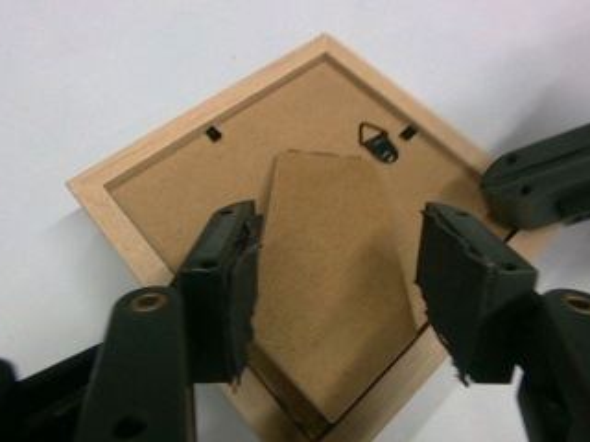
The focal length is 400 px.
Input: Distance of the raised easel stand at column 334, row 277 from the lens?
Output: 0.116m.
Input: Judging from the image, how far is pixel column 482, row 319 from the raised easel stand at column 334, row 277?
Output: 0.050m.
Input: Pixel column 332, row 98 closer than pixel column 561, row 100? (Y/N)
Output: Y.
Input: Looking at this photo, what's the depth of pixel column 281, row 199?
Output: 0.129m.
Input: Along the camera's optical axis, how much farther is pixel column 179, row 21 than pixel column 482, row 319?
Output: 0.147m.
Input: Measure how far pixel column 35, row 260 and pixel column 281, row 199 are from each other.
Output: 0.099m.
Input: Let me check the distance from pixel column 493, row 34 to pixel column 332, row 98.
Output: 0.131m.
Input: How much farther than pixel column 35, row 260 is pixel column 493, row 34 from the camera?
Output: 0.072m.
